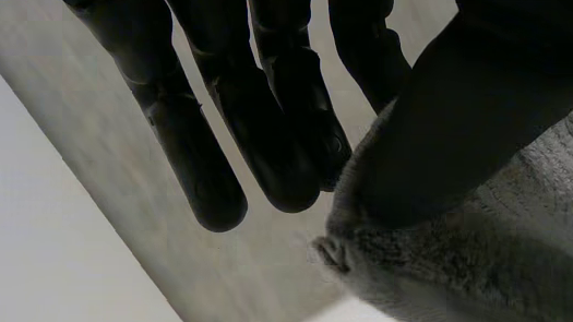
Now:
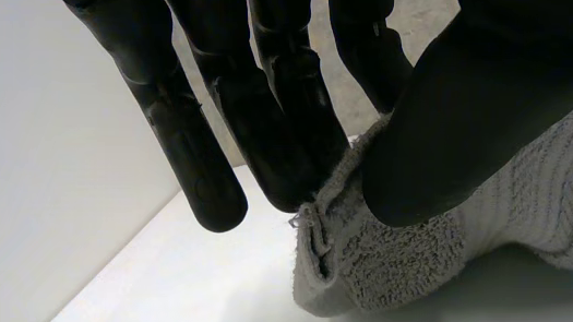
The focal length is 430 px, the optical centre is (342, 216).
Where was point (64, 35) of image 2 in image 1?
[110, 301]
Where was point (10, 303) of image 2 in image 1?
out of view
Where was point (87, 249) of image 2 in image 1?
out of view
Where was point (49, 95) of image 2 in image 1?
out of view
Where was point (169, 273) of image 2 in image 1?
out of view
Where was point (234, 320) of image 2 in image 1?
out of view
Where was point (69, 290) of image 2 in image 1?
out of view
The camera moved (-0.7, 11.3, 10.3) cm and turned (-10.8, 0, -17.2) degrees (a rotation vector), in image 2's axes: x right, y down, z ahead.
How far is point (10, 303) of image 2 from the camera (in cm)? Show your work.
Same point in image 1: out of view, so can't triangulate
Depth by eye ≈ 33.2 cm
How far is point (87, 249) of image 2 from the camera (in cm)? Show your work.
Same point in image 1: out of view, so can't triangulate
Depth by eye ≈ 42.6 cm
